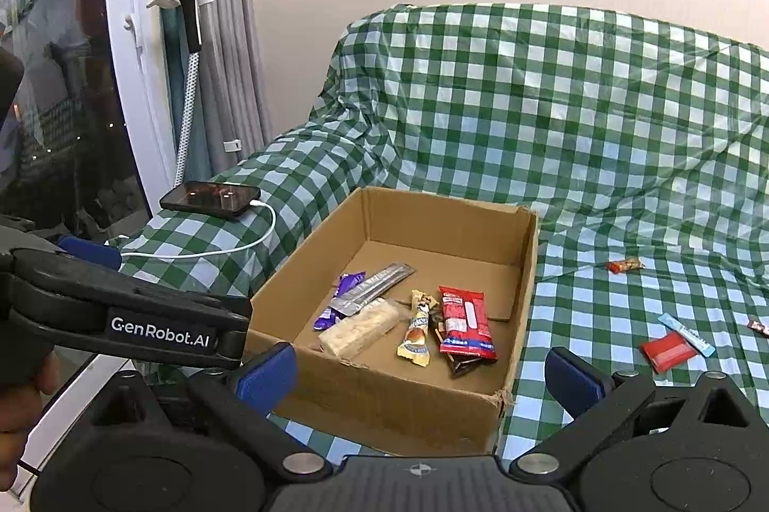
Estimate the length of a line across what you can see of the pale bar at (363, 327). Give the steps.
Actual size ≈ 4.2 cm
Endpoints: (354, 314), (374, 342)
Size in the image = √((374 - 354)² + (342 - 314)²) = 34 px
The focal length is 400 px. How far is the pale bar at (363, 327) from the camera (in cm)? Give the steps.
Distance = focal length × actual size / size in the image = 400 × 4.2 / 34 = 49.4 cm
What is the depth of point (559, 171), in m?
0.762
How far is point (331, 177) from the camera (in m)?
0.709
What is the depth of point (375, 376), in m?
0.323
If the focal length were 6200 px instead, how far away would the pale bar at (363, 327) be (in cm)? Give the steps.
Distance = focal length × actual size / size in the image = 6200 × 4.2 / 34 = 765.9 cm
